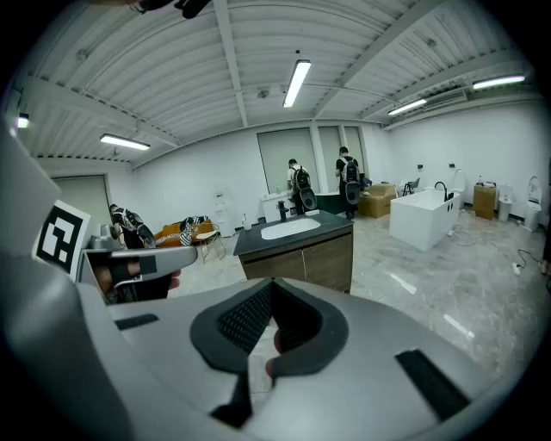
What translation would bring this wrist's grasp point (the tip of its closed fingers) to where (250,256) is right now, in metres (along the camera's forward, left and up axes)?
(0.633, 0.138, -0.184)

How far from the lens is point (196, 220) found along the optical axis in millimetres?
3203

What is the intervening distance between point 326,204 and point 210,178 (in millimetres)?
3153

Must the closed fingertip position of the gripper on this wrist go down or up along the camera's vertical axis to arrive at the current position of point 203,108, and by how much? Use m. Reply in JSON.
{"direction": "up", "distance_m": 2.144}

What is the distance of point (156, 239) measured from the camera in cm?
287.9

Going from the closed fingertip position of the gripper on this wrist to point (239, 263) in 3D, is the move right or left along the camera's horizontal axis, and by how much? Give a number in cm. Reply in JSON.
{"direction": "left", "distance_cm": 56.7}

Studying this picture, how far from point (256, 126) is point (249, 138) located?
0.40m

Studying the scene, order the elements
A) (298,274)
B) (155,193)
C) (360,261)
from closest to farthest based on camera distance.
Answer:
1. (298,274)
2. (360,261)
3. (155,193)

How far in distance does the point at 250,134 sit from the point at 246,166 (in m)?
0.90

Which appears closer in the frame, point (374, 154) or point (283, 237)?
point (283, 237)

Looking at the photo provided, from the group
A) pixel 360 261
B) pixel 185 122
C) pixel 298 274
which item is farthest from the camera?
pixel 185 122

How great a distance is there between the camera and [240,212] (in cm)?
352.6

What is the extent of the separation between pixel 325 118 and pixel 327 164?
1365 millimetres

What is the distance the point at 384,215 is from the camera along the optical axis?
8.119 feet

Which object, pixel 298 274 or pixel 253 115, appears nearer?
pixel 298 274

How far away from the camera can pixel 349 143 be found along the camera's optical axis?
355.8 cm

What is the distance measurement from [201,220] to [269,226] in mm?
2961

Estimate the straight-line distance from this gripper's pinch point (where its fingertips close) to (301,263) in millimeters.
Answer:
778

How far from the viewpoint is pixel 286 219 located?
1145 millimetres

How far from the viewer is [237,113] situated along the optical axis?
2.44 meters

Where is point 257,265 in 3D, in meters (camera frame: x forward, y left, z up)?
(0.769, 0.110, -0.307)

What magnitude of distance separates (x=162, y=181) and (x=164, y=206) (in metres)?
0.73

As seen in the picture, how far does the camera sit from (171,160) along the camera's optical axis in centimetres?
291.6

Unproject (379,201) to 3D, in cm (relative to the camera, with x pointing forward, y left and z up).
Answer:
(239.9, -227.8, 31.2)

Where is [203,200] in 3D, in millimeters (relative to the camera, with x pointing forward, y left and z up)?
(3307, 1990, 441)

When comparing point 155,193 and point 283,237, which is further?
point 155,193

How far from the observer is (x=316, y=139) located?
10.933 feet
